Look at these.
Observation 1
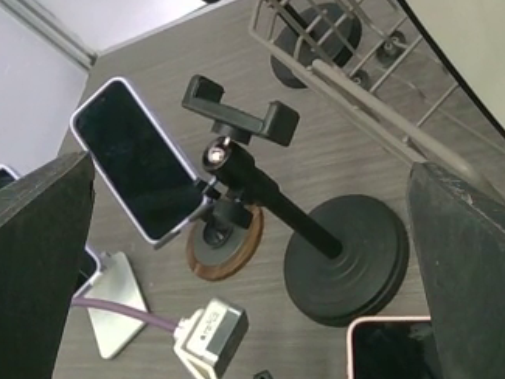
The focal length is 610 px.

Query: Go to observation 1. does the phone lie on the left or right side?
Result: left
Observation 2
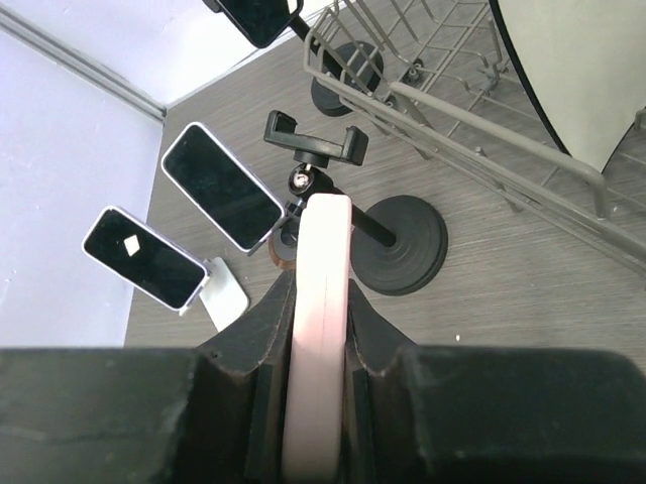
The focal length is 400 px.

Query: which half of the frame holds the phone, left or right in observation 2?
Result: left
